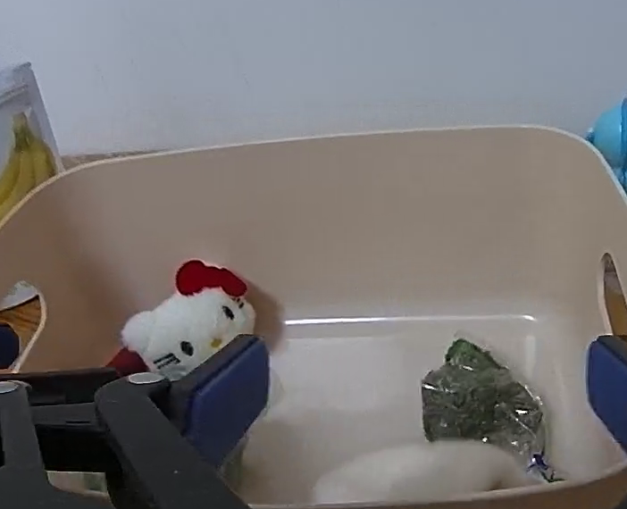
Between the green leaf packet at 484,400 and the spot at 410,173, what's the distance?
About 11.5 centimeters, straight-line.

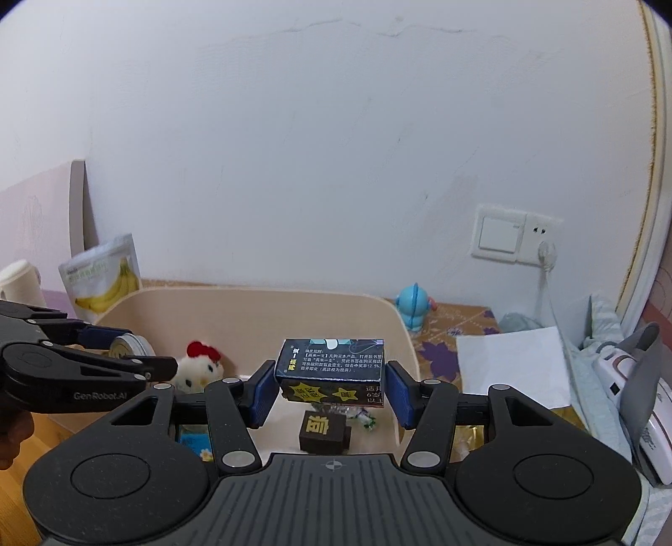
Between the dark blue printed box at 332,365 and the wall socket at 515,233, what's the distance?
About 45.8 centimeters, straight-line.

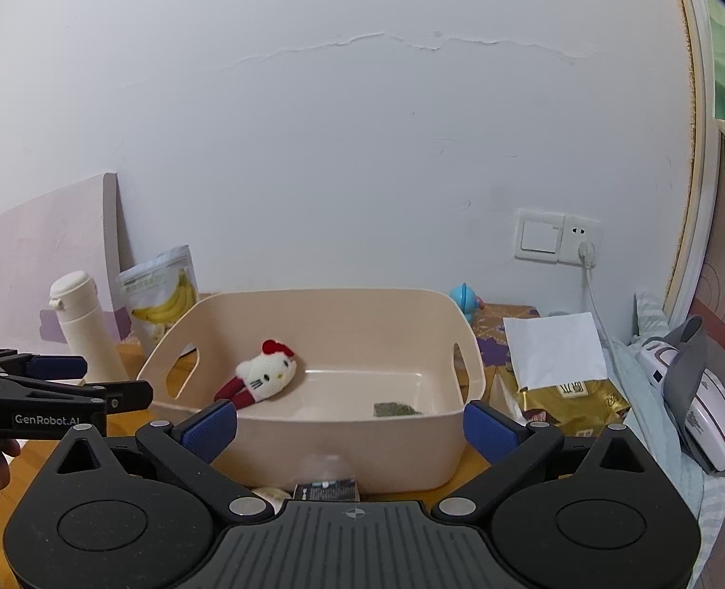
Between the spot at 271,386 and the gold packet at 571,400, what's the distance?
About 31.9 centimeters, straight-line.

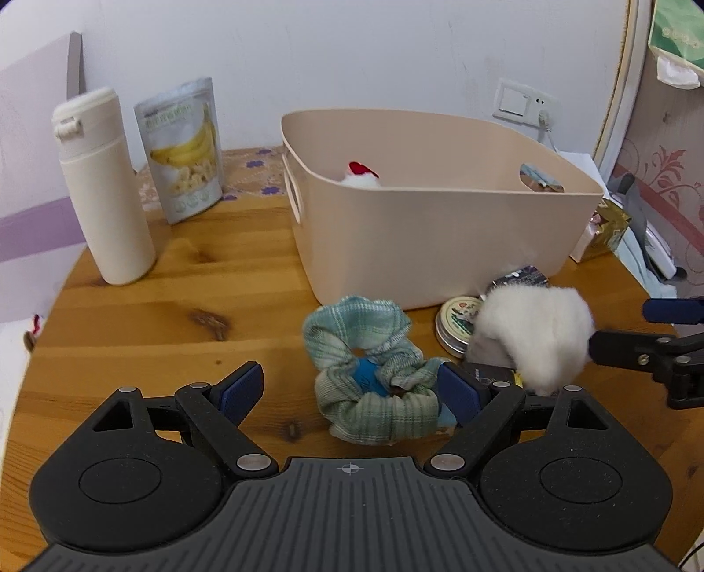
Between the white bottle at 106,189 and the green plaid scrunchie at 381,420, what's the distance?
About 25.7 centimeters, straight-line.

